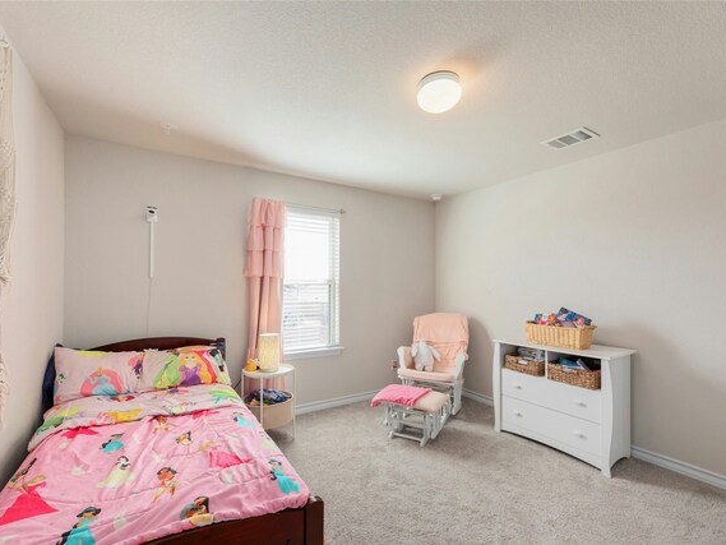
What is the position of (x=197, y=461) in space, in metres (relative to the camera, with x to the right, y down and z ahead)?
(-0.73, 0.83, 1.59)

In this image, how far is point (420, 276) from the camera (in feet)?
15.1

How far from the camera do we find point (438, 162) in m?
3.31

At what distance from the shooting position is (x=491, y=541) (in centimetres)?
191

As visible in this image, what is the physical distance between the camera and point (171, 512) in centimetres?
123

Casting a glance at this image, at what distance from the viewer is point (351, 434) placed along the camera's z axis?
3.19 meters

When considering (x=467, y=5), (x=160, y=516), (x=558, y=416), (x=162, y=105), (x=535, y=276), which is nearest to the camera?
(x=160, y=516)

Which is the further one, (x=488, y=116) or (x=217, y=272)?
(x=217, y=272)

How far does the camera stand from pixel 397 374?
13.1 feet

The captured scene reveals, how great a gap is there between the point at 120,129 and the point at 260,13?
68.5 inches

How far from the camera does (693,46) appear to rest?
5.77 feet

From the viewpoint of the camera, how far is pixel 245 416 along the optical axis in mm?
2160

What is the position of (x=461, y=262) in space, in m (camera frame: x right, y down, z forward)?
(1.17, -0.12, 4.38)

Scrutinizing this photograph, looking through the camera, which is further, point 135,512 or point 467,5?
point 467,5

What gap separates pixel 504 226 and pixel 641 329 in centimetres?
153

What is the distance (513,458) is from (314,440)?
1.57 meters

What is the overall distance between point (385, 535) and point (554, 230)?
2877 mm

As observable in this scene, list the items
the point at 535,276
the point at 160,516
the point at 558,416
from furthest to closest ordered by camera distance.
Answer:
the point at 535,276 > the point at 558,416 > the point at 160,516

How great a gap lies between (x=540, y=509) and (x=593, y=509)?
31 cm

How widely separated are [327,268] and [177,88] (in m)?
2.22

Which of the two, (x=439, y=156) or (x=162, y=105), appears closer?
(x=162, y=105)

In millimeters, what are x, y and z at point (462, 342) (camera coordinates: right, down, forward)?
(1056, 746, 3921)

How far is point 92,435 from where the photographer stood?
1831 millimetres
